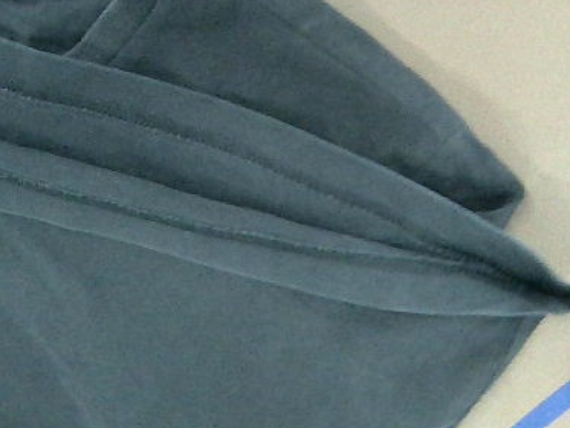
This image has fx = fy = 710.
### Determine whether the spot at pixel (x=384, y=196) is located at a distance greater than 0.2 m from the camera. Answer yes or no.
yes

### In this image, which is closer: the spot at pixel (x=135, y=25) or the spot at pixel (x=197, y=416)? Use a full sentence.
Comparing the spot at pixel (x=135, y=25) and the spot at pixel (x=197, y=416), the smaller distance from the camera belongs to the spot at pixel (x=135, y=25).

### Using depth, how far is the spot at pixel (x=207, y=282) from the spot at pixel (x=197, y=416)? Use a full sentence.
distance from the spot at pixel (x=207, y=282) to the spot at pixel (x=197, y=416) is roughly 0.071 m

